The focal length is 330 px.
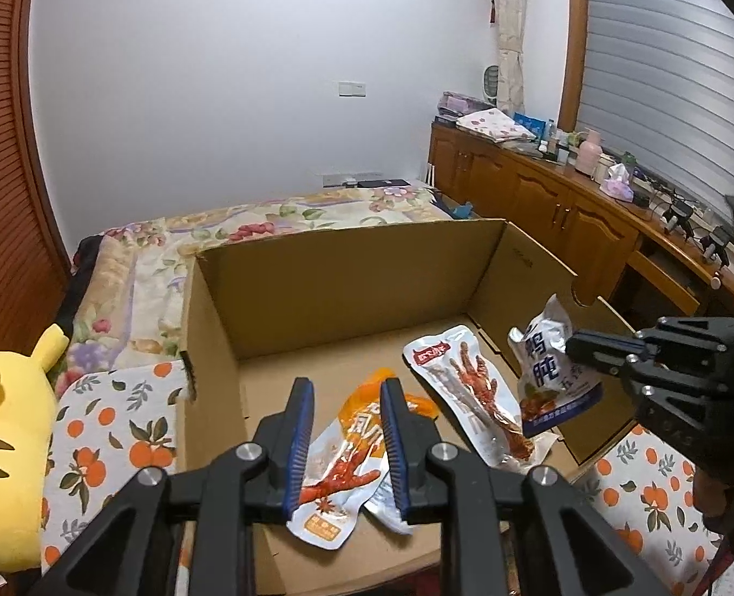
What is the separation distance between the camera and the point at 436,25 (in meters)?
1.59

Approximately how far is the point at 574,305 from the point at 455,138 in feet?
6.38

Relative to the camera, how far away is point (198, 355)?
0.18 meters

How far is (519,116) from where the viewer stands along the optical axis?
1655 millimetres

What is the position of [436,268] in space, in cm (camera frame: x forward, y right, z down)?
(33.1, 7.0, -3.0)

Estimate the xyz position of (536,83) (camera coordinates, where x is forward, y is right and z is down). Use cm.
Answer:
(155.0, 107.0, -132.7)

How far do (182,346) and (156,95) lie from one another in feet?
6.19

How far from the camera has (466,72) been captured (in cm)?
186.9

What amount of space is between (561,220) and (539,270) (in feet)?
4.28

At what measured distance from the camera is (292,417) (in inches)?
3.59

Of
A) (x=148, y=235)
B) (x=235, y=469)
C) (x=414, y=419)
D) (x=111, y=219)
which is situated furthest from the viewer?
(x=111, y=219)

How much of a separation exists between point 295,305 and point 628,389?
0.27 m

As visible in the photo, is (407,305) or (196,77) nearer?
(407,305)

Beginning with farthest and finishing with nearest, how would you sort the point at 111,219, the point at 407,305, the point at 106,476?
1. the point at 111,219
2. the point at 407,305
3. the point at 106,476

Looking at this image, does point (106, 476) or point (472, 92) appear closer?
point (106, 476)

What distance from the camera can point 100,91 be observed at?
3.568ft

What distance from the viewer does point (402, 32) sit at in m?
1.57

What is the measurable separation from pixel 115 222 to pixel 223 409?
2.08 meters

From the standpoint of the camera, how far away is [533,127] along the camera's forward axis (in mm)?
1592

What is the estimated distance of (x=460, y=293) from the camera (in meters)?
0.37

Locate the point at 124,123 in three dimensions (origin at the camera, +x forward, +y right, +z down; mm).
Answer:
(1276, -1317, -978)

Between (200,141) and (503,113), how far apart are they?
1.80 meters

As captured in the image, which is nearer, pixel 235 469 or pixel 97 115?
pixel 235 469
